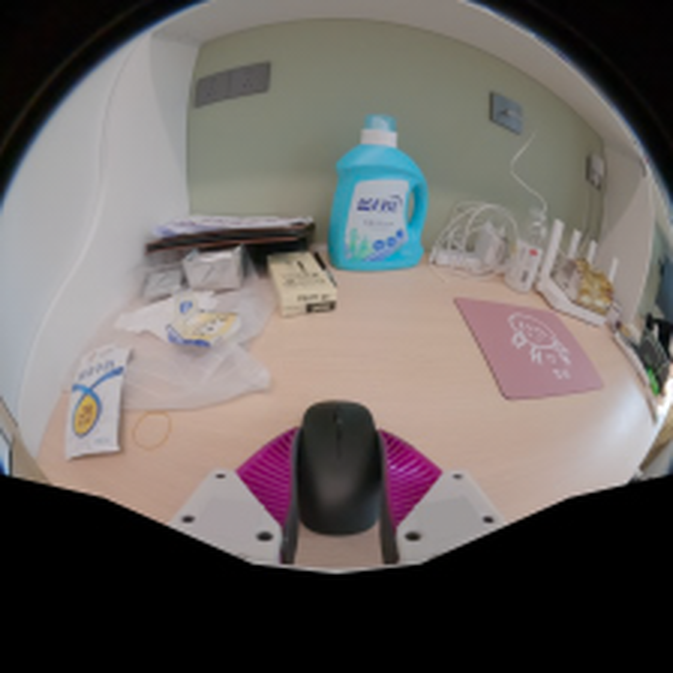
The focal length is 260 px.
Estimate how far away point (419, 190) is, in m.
0.40
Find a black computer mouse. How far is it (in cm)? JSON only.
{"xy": [338, 467], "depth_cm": 11.8}
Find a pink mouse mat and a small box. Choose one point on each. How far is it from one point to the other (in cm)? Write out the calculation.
Pink mouse mat: pixel (533, 341), depth ≈ 31.6 cm
Small box: pixel (298, 283), depth ≈ 33.5 cm
Gap in the image plane ≈ 35.5 cm
Depth gap = 33.5 - 31.6 = 1.9 cm
Straight-line distance = √(gap in the image plane² + depth gap²) = √(35.5² + 1.9²) = 35.6 cm
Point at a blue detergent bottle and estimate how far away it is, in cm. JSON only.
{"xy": [377, 199], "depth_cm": 36.8}
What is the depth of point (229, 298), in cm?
31.7
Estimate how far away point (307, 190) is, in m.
0.48
